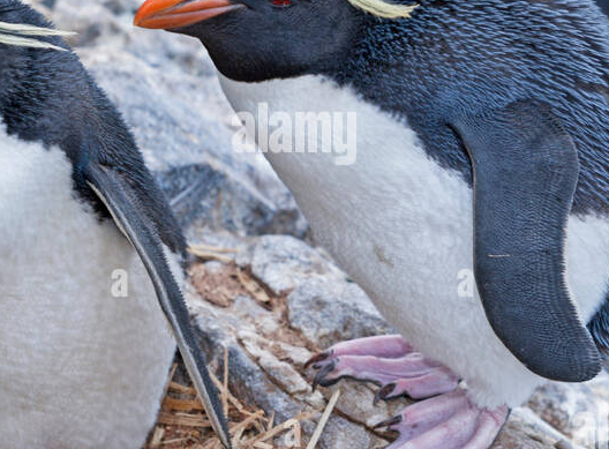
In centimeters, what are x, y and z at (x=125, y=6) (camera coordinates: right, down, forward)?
(-43, -53, 328)

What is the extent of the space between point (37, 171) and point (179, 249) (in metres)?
0.37

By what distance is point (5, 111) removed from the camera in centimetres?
215

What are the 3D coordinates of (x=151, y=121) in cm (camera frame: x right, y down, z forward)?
(-34, -23, 302)

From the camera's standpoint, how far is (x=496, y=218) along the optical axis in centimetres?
211

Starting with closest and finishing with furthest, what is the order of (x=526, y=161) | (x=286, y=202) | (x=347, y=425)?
(x=526, y=161), (x=347, y=425), (x=286, y=202)

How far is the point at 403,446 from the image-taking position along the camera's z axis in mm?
2425

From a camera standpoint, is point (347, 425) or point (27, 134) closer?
point (27, 134)

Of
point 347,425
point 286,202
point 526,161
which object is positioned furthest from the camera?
point 286,202

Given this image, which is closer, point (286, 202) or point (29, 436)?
point (29, 436)

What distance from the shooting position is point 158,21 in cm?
214

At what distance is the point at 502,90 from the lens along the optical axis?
2.22 meters

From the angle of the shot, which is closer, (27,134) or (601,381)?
(27,134)

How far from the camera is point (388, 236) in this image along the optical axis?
7.45 ft

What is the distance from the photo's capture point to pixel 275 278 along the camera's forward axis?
288 centimetres

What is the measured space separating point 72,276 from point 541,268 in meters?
0.76

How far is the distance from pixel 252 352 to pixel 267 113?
1.95 feet

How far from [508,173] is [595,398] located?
0.85 meters

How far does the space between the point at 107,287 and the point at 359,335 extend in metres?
0.67

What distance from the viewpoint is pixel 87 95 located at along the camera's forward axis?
2293 mm

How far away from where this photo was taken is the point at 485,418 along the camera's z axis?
2491mm

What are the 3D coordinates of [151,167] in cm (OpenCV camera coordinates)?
(-33, -12, 295)

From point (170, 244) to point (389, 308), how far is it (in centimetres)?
40
